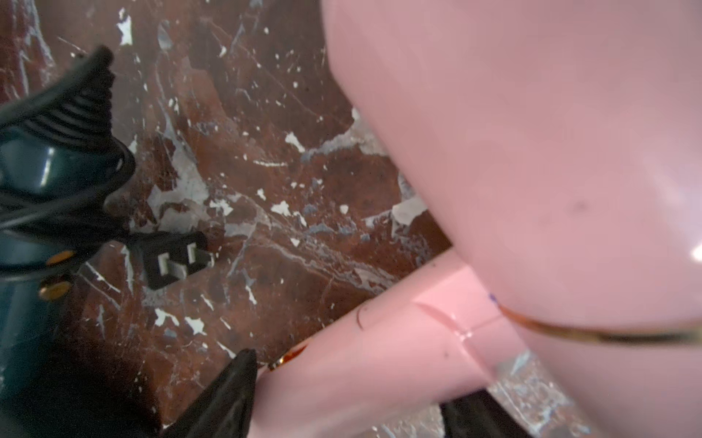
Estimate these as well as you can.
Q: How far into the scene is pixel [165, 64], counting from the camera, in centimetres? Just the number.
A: 11.8
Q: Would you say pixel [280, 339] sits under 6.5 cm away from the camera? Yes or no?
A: no
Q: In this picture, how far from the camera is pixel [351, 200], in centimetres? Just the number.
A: 10.5
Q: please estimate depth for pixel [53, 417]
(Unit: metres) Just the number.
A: 0.125
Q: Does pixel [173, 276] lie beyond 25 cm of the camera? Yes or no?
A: no
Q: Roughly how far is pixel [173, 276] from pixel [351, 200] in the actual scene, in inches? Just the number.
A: 3.4
